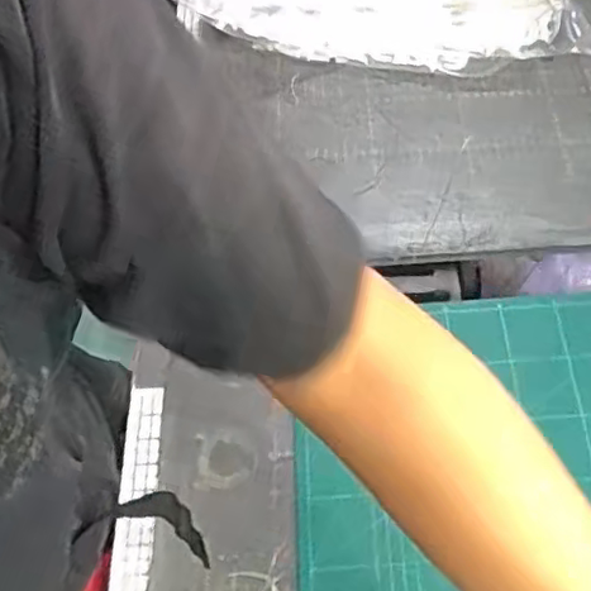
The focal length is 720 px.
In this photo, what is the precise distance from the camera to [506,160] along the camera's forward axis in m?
0.732

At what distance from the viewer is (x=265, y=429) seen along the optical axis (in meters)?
0.626

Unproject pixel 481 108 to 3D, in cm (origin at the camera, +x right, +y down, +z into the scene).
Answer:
(20.8, -20.8, 76.6)

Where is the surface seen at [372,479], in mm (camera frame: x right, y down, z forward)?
(38, 85, 354)

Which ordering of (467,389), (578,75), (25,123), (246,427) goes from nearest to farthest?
(25,123), (467,389), (246,427), (578,75)

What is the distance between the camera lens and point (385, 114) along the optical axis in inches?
30.60

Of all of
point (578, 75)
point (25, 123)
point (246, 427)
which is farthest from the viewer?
point (578, 75)

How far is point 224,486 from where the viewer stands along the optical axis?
0.617m

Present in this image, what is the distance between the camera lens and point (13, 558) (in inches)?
13.88

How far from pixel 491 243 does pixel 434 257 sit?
0.057 meters

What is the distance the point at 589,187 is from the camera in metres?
0.712

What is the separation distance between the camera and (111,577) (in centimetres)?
58.9

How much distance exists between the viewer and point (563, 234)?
2.244 ft

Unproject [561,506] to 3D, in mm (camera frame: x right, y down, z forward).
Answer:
(117, 91, 324)

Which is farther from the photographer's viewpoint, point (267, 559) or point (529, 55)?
point (529, 55)

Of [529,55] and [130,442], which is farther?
[529,55]

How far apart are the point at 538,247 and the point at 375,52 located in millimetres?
298

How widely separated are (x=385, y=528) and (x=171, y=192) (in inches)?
16.54

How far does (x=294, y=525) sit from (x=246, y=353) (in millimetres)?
328

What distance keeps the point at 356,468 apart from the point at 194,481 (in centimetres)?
29.5

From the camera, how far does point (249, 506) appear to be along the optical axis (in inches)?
23.91

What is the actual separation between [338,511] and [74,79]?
18.24 inches

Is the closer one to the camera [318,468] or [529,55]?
[318,468]
